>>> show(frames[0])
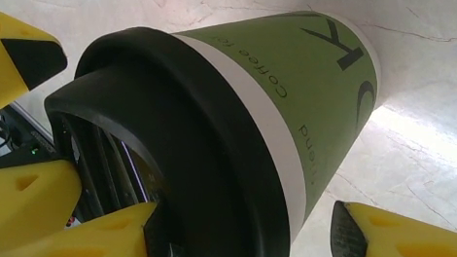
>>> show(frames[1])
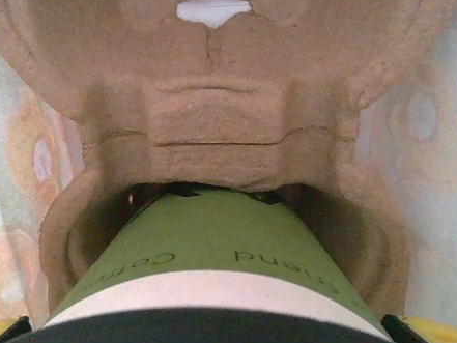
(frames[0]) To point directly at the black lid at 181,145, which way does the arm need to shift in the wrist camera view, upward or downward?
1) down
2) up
2
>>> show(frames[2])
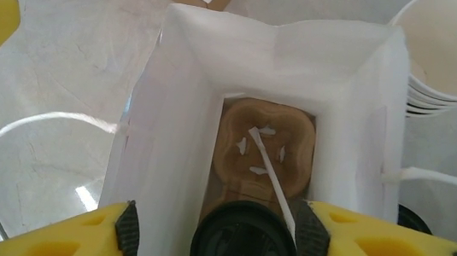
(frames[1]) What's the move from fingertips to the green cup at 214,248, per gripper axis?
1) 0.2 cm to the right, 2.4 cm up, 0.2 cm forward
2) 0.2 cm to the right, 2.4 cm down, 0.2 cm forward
1
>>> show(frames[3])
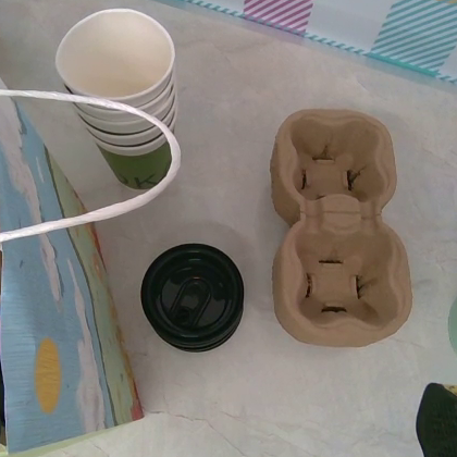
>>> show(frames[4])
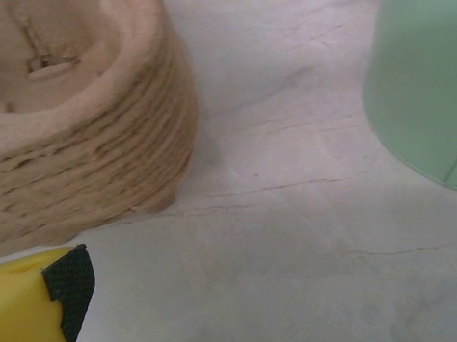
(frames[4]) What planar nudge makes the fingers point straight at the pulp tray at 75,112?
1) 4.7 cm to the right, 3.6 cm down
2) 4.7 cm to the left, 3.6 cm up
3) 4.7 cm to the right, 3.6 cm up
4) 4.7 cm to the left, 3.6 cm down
2
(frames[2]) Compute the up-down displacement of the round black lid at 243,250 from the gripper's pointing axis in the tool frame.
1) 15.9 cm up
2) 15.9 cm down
2
